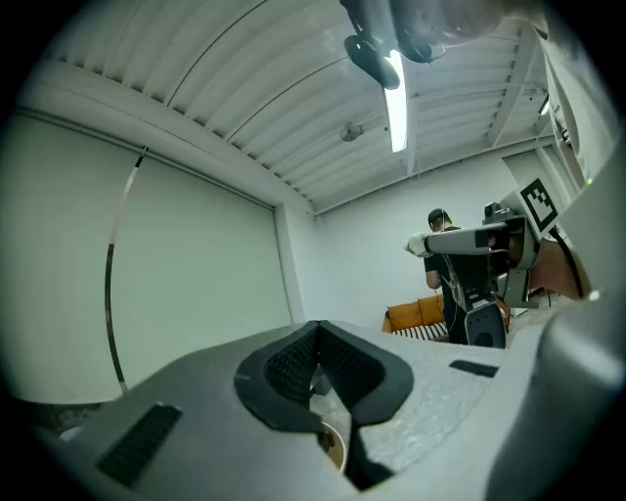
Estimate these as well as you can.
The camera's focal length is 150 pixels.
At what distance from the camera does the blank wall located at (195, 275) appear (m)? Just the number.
1.01

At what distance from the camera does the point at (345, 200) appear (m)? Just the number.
2.58

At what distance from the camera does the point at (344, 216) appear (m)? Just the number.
2.74

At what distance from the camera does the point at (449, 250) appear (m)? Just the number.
0.15

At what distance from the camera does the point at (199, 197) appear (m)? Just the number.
1.18

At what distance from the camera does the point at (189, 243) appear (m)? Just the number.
1.03

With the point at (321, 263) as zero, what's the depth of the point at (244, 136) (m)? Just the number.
-1.33

